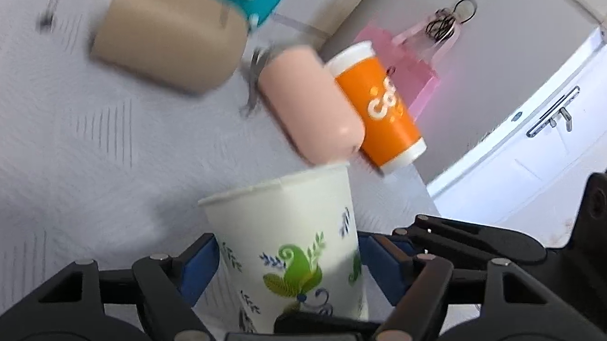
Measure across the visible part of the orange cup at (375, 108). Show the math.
Physical span: about 14.0 cm
Edges: (347, 47), (402, 166)
Span in the image = sqrt((402 - 347)^2 + (166 - 47)^2) = 131 px
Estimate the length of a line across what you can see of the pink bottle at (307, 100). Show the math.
Physical span: about 6.4 cm
Edges: (278, 123), (335, 80)
Span in the image = sqrt((335 - 278)^2 + (123 - 80)^2) = 71 px
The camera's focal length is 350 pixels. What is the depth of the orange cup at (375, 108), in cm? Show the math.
Depth = focal length * physical span / span in the image = 350 * 14.0 / 131 = 37.4 cm
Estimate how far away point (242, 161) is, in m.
0.254
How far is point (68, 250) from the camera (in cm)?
13.7
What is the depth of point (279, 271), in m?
0.123
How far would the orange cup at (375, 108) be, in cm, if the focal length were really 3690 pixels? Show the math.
Depth = focal length * physical span / span in the image = 3690 * 14.0 / 131 = 394.4 cm
